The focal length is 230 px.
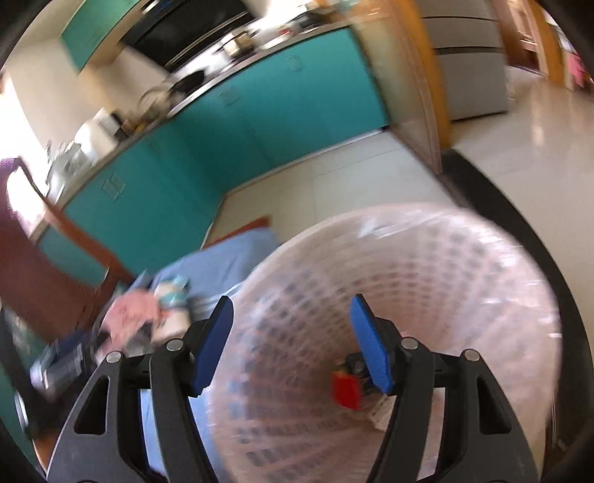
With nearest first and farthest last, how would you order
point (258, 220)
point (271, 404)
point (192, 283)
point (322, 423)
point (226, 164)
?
point (271, 404), point (322, 423), point (192, 283), point (258, 220), point (226, 164)

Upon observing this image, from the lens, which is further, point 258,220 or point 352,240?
point 258,220

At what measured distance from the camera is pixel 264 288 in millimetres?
216

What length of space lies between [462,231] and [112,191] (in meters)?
1.13

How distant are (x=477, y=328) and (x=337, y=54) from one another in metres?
1.42

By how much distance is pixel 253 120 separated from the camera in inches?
50.24

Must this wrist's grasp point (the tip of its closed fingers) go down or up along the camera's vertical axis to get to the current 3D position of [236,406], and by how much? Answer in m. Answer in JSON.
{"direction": "down", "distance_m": 0.100}

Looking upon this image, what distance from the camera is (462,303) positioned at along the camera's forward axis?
19.1cm

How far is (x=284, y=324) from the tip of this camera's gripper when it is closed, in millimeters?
114

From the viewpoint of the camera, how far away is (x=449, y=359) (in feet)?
0.21

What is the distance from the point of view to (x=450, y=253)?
181mm

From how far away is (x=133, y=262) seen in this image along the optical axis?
0.79 metres

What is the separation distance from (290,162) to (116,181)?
3.579 ft

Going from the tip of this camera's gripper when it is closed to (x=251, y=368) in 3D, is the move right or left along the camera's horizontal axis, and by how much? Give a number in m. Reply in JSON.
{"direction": "left", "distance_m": 0.041}

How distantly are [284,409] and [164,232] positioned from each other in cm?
105.5

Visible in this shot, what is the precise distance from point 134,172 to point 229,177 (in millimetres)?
760

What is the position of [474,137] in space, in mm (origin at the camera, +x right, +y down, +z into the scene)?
(1025, -589, 894)

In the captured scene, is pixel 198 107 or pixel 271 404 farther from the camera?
pixel 198 107

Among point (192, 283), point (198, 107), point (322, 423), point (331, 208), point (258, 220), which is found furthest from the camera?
point (198, 107)

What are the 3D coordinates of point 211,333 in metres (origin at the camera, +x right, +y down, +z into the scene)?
(-0.034, 0.037, 0.083)

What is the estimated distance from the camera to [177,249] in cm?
106.5

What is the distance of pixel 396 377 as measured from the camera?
2.39 inches

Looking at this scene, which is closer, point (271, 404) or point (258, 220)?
point (271, 404)

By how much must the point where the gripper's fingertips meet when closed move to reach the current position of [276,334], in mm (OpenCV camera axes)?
(-19, 60, 93)

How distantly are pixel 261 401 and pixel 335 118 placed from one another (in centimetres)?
145.1

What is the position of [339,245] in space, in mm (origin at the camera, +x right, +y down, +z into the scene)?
(45, 4, 226)

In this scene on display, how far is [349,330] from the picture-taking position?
0.28m
